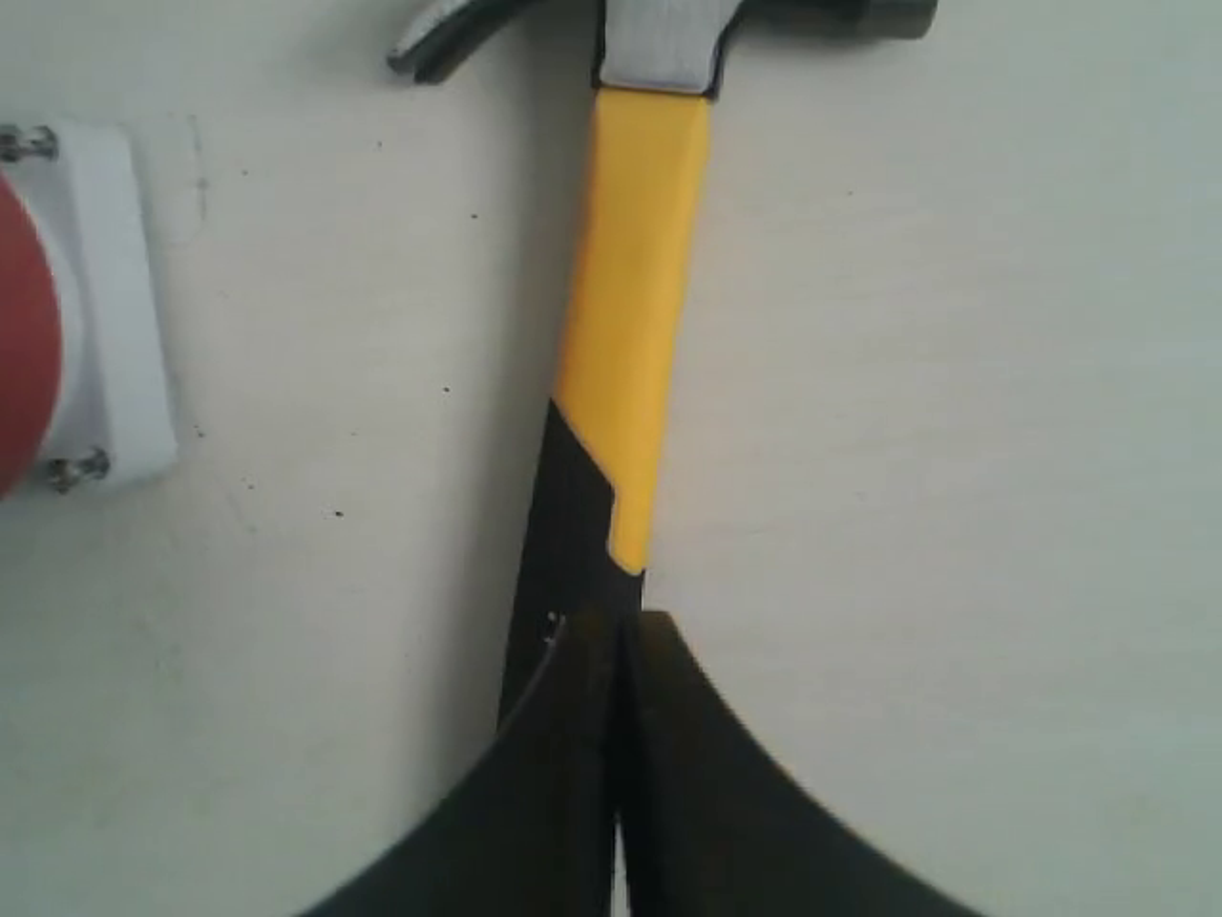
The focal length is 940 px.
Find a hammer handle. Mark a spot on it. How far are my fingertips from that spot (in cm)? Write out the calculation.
Where the fingertips would meet: at (620, 688), depth ≈ 12.0 cm
Hammer handle: at (592, 511), depth ≈ 21.1 cm
Forward = object depth − fingertip depth = 21.1 − 12.0 = 9.1 cm
Right of the fingertips ≈ -0.5 cm
Down from the fingertips ≈ -1.4 cm
Distance = √(forward² + right² + down²) = √(9.1² + (-0.5)² + (-1.4)²) = 9.2 cm
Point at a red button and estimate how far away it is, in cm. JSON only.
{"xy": [31, 358], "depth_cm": 20.4}
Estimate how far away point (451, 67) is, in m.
0.218
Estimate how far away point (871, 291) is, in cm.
21.4
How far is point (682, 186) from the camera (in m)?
0.198
